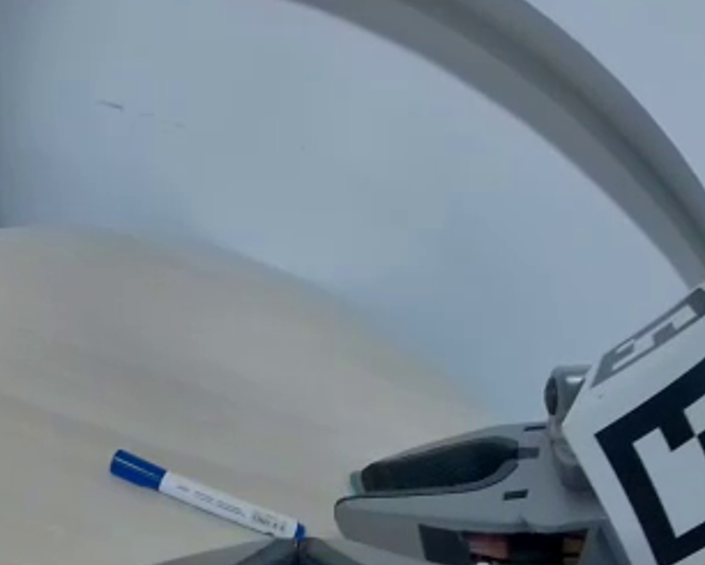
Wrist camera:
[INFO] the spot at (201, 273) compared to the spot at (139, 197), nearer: The spot at (201, 273)
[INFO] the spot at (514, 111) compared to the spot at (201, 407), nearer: The spot at (201, 407)
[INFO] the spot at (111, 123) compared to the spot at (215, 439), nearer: The spot at (215, 439)
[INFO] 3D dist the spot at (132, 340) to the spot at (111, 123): 67.9 centimetres
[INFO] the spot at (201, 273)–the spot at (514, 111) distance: 79.2 centimetres
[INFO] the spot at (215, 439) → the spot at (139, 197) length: 73.2 centimetres
